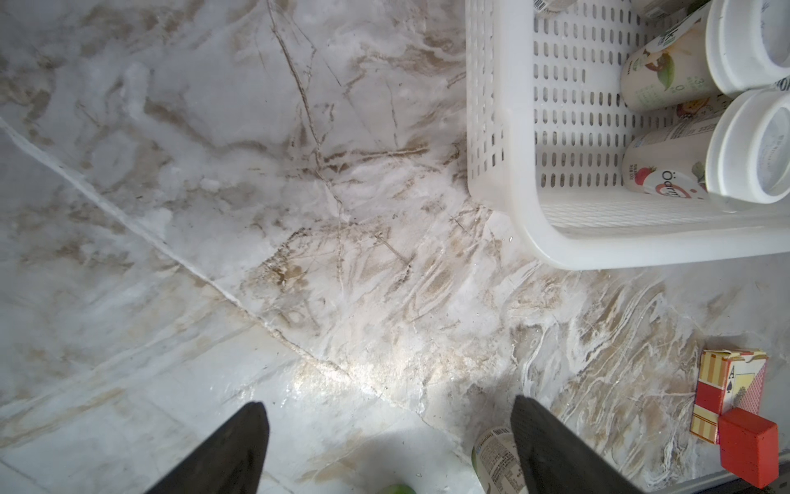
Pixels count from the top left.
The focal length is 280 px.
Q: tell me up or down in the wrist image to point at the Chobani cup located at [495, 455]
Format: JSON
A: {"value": "down"}
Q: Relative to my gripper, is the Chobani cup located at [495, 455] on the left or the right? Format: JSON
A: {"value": "right"}
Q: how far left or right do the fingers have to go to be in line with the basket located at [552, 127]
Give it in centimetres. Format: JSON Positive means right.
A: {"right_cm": 13.2}
